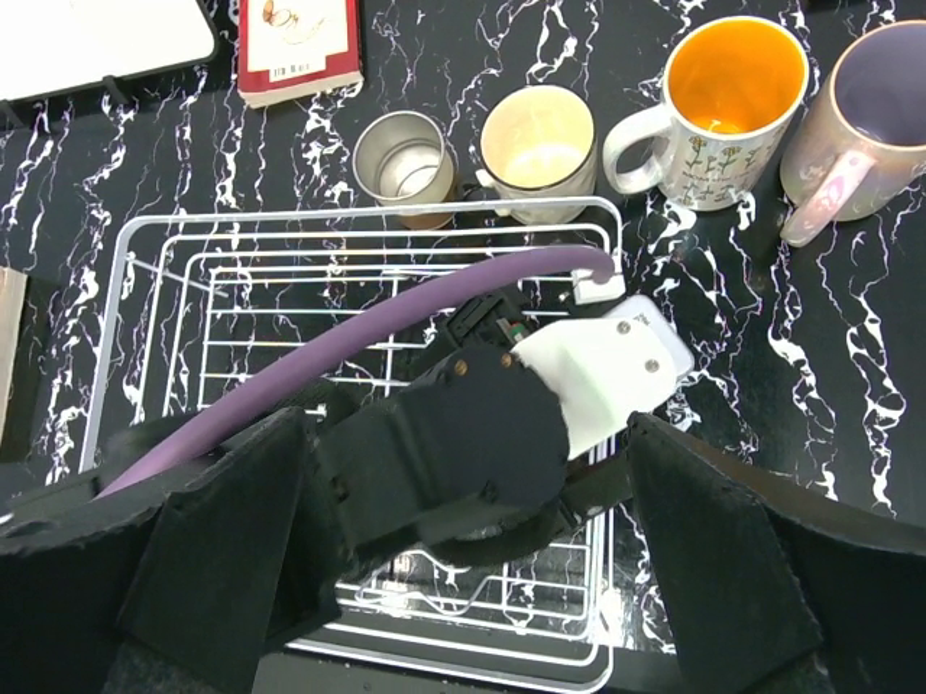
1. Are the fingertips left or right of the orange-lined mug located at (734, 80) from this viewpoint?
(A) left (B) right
(A) left
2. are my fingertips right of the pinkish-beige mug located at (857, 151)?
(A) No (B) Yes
(A) No
